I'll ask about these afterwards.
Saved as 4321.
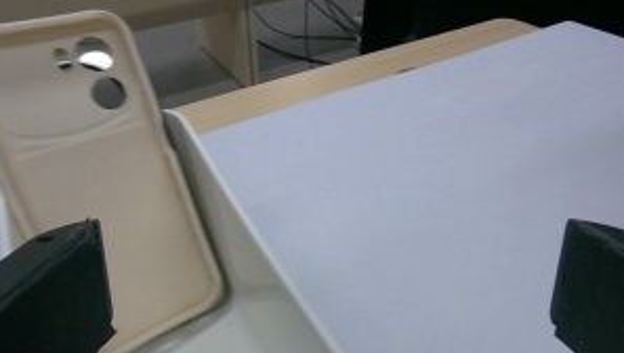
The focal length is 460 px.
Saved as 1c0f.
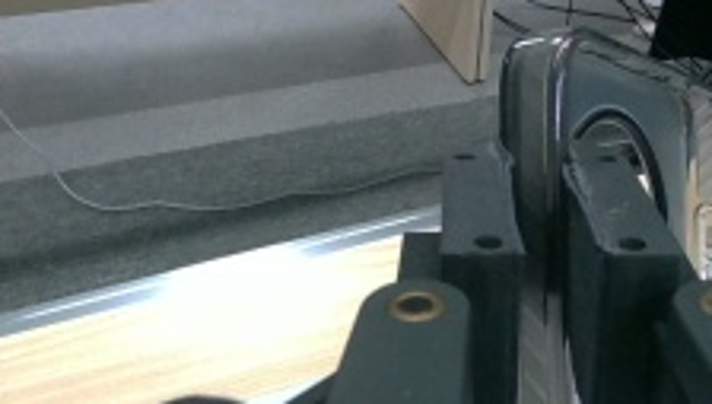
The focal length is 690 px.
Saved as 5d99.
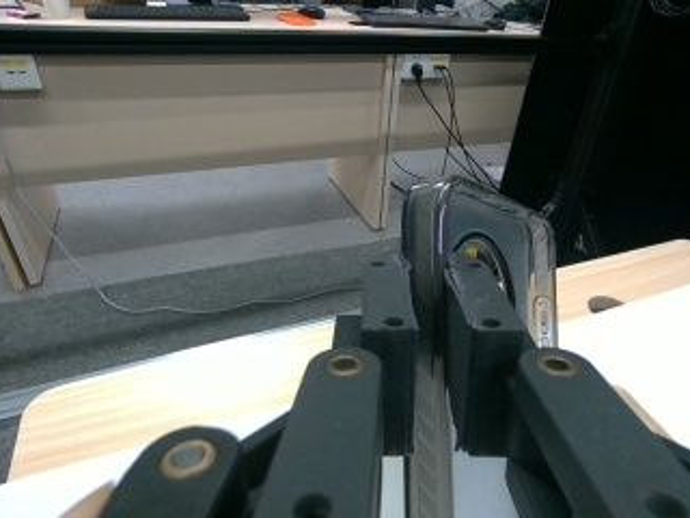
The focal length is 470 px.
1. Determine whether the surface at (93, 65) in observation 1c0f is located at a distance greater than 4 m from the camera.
no
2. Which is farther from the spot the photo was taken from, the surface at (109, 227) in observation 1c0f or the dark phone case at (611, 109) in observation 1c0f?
surface at (109, 227) in observation 1c0f
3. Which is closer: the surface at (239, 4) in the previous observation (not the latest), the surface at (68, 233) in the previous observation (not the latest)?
surface at (68, 233) in the previous observation (not the latest)
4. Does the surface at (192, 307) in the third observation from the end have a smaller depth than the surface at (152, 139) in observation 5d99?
yes
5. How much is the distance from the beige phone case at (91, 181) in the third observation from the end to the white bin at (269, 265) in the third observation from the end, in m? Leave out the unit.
0.124
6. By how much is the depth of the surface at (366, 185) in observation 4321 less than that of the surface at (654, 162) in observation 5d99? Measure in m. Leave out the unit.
0.840
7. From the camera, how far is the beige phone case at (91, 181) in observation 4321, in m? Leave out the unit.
0.237
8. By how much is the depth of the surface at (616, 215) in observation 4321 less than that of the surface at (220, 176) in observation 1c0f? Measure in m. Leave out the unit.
1.245
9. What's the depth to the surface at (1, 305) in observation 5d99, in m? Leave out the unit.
1.499
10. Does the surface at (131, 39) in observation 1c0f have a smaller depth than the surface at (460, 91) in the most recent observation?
no
